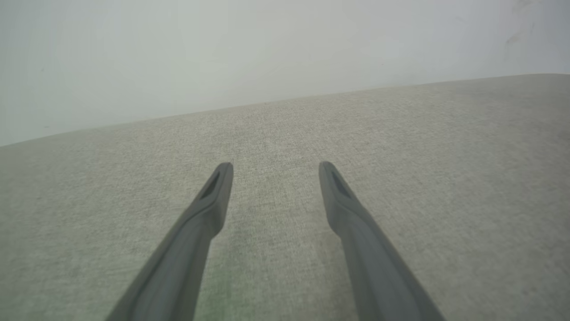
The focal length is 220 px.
Q: How far from the camera would you say the point at (85, 282) is? (in centimetres) No need to be exact. Return JSON.
A: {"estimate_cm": 11}
Q: How far from the camera would you say the point at (140, 42) is? (in centimetres) No need to be exact. Return JSON.
A: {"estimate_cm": 39}
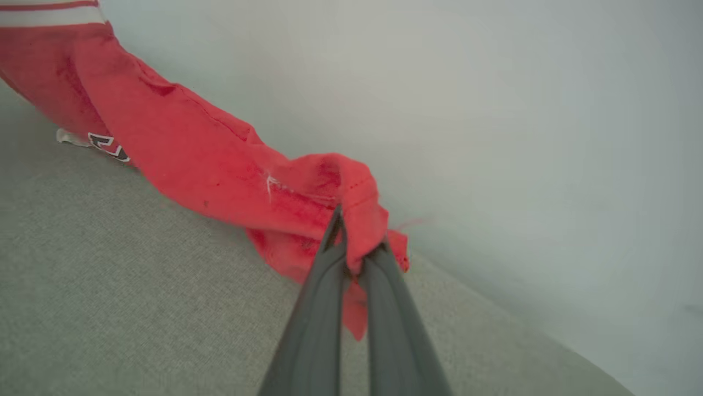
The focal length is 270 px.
Q: How far from the camera would you say the point at (637, 201) is? (in centimetres) No need to be exact. Return JSON.
A: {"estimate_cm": 28}
Q: How far from the camera would you say the point at (122, 176) is? (in centimetres) No need to be exact. Return JSON.
A: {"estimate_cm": 25}
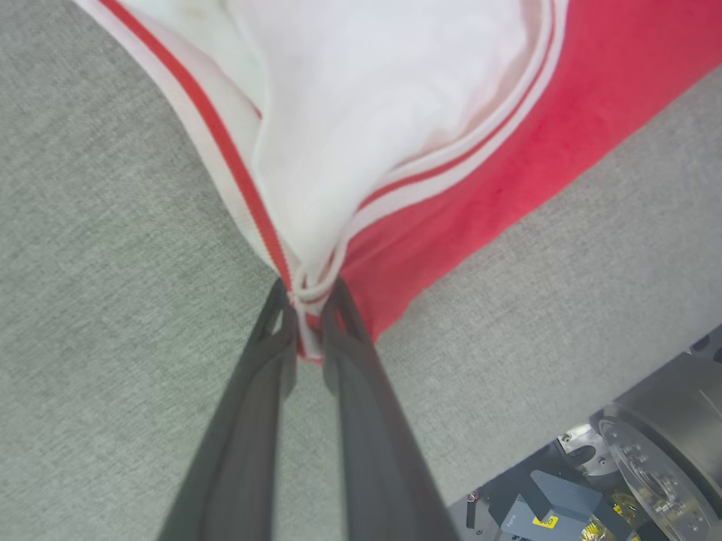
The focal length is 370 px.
Q: How far from the camera would you say the point at (242, 39) is? (in centimetres) No need to be exact. Return JSON.
A: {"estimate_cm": 9}
Q: How far from the camera would you say the point at (292, 74) is? (in centimetres) No need to be exact. Return JSON.
A: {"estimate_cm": 10}
